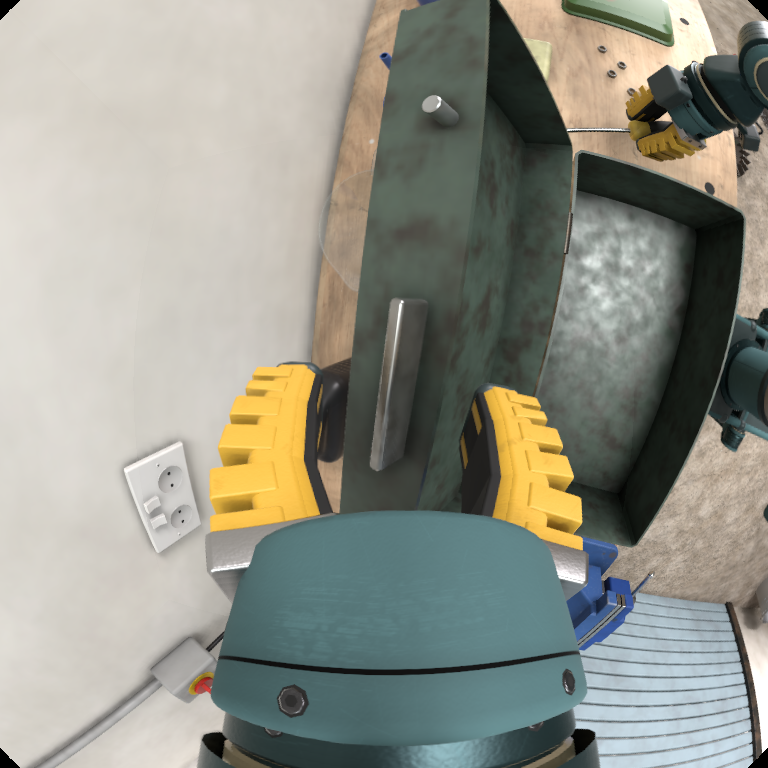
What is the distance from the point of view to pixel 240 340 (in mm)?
392

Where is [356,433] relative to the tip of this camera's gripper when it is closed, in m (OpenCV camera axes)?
(-0.018, 0.011, 0.041)

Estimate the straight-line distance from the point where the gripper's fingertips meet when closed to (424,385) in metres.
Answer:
0.020

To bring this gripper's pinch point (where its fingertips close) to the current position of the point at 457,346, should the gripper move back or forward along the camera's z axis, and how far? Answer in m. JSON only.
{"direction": "forward", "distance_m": 0.111}

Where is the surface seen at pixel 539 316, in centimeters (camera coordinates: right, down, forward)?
(14.3, -6.2, 26.5)

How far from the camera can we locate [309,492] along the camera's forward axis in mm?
67

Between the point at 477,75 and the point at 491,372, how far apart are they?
0.869ft

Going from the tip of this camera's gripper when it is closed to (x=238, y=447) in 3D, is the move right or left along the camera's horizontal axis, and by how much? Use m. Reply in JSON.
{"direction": "left", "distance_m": 0.041}

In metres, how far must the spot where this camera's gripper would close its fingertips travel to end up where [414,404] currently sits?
0.017

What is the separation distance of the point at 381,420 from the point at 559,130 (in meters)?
0.276

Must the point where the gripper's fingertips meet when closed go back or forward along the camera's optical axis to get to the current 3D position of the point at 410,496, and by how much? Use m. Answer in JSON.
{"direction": "forward", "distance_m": 0.026}

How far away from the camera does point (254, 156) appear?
11.69 inches

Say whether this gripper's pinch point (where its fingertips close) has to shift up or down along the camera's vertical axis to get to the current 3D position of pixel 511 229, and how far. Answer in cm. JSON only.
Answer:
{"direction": "up", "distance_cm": 15.2}

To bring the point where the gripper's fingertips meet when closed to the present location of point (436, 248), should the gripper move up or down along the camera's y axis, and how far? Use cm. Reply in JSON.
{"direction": "up", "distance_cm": 6.4}

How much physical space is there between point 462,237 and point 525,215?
20.9 centimetres

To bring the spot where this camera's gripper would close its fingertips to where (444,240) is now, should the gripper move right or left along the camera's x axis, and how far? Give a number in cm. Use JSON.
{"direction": "right", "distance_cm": 1.8}

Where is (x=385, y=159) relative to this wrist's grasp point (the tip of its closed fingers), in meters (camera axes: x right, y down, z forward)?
(-0.004, -0.111, -0.003)

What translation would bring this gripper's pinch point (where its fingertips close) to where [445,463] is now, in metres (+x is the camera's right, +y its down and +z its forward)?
(0.053, 0.061, 0.173)

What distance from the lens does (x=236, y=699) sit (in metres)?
0.023

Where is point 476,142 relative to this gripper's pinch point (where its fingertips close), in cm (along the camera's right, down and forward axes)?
(2.9, -10.1, -2.9)
